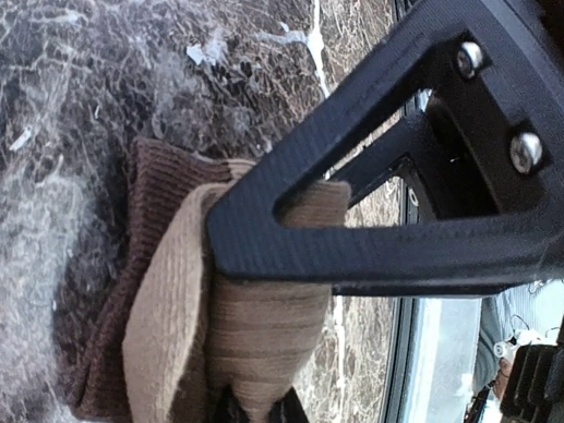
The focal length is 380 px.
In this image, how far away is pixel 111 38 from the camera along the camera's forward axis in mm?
78

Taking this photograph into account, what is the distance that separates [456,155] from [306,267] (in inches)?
2.76

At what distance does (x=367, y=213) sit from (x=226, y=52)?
11.5 centimetres

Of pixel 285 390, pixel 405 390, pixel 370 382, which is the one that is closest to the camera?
pixel 285 390

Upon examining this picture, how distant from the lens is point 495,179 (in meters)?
0.068

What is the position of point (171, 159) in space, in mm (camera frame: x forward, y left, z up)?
(91, 28, 13)

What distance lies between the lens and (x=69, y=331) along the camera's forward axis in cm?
6.8

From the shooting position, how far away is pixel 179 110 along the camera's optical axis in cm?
9.5

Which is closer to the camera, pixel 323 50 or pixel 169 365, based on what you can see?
pixel 169 365

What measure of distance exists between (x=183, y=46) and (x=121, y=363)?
8.6cm

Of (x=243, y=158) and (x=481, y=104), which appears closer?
(x=481, y=104)

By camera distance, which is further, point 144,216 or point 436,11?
point 144,216

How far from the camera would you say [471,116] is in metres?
0.068

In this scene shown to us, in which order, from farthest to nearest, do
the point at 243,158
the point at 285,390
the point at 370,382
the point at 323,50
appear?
1. the point at 370,382
2. the point at 323,50
3. the point at 243,158
4. the point at 285,390

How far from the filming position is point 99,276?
2.97 inches

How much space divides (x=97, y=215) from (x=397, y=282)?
0.063 meters

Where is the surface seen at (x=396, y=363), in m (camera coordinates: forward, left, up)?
(0.234, -0.079, -0.103)

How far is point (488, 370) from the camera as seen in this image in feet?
2.677

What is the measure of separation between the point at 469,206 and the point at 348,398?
0.400 feet

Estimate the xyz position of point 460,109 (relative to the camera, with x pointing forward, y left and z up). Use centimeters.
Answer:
(7.0, -3.7, 2.1)

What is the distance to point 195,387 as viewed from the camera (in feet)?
0.236

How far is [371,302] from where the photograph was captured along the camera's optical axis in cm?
19.6

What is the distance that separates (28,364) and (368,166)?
101 mm
